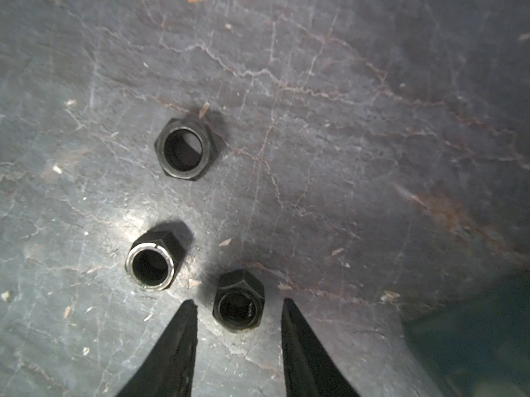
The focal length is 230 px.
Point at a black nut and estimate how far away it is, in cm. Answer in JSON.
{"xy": [239, 303], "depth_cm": 9.8}
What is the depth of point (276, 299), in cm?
10.4
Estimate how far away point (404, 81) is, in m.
0.087
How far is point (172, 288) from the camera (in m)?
0.107
